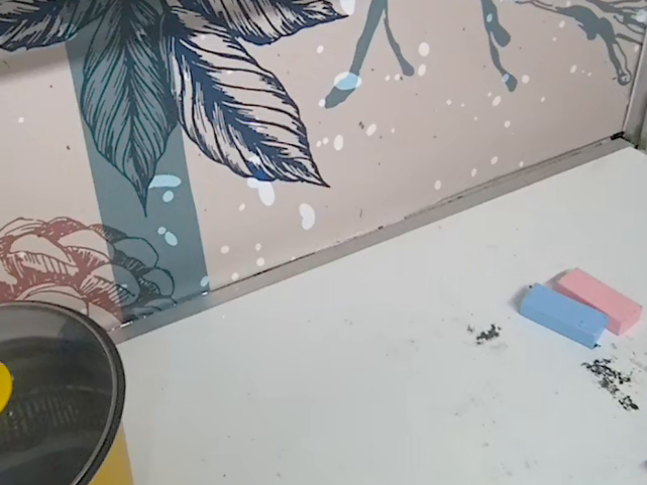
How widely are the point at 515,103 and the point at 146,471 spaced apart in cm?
52.7

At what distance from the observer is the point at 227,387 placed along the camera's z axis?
553 millimetres

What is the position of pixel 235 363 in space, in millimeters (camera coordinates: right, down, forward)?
(-76, 91, 573)

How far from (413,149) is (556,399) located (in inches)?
10.84

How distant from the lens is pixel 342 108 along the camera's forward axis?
0.65 metres

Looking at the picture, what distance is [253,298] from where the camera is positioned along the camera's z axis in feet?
2.07

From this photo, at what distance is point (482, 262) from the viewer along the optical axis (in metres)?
0.68

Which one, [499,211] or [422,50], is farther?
[499,211]

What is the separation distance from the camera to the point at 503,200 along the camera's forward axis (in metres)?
0.75

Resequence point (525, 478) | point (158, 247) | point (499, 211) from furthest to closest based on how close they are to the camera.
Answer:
point (499, 211) → point (158, 247) → point (525, 478)

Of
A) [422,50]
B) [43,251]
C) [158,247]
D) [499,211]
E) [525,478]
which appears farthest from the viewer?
[499,211]

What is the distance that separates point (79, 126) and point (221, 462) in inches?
10.40

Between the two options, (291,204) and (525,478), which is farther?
(291,204)

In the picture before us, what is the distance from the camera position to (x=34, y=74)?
483mm

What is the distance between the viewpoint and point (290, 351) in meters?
0.58

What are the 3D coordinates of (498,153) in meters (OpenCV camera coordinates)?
(0.191, -0.098, 0.796)

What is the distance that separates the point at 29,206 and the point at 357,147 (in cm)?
32.1

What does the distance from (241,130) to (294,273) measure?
0.462ft

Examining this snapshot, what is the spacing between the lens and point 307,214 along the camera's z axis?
0.69 m

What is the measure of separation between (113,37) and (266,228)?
0.24 m

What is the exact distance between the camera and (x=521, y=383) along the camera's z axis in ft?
1.86

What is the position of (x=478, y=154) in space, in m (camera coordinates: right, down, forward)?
(0.167, -0.096, 0.779)
